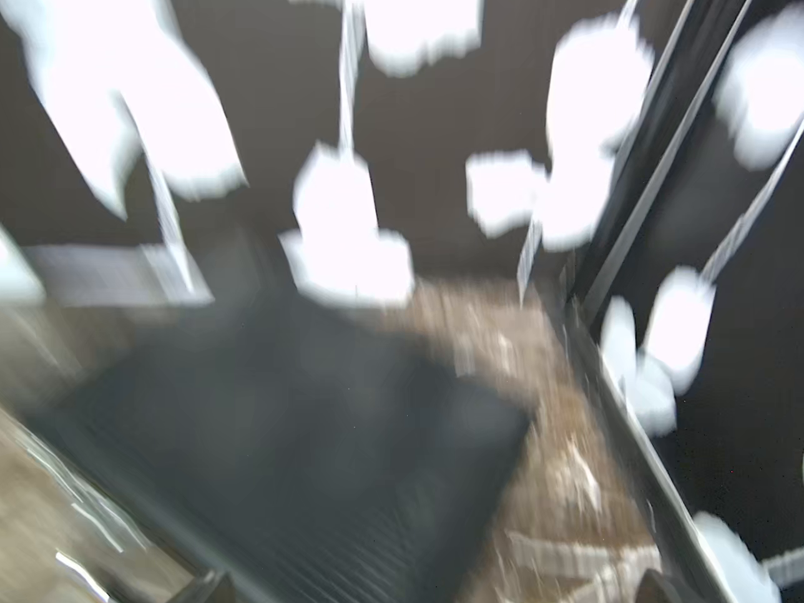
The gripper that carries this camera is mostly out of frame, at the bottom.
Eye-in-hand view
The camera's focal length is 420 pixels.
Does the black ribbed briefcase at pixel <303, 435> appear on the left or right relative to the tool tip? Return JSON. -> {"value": "left"}
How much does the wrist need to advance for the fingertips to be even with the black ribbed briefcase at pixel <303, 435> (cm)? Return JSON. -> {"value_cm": 13.3}
